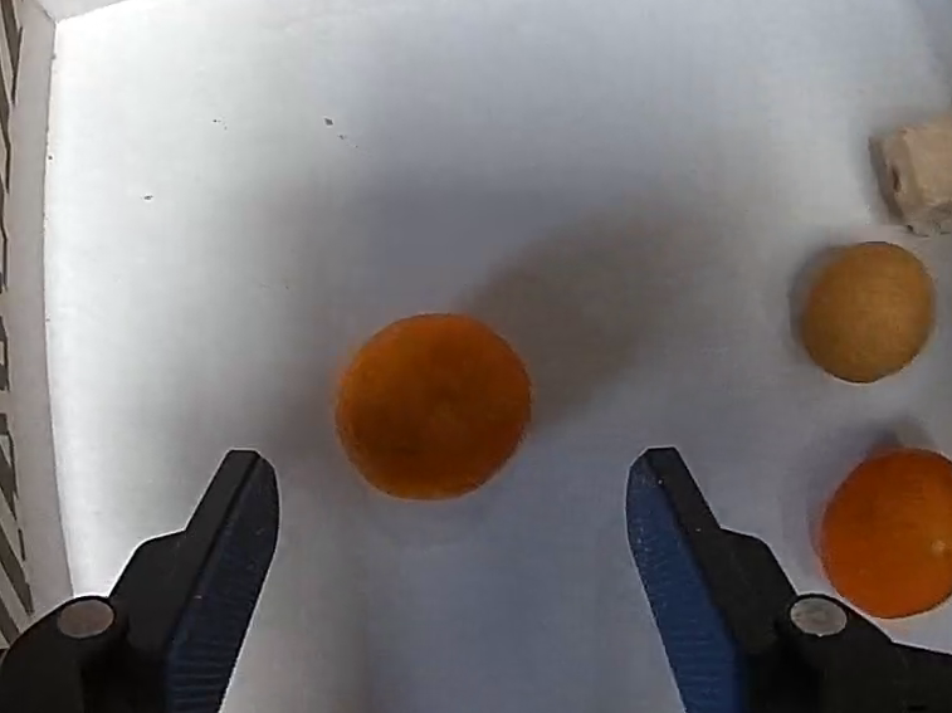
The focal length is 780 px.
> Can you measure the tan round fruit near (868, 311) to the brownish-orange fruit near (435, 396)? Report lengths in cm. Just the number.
7.8
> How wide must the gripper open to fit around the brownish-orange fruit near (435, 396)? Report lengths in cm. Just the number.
3.2
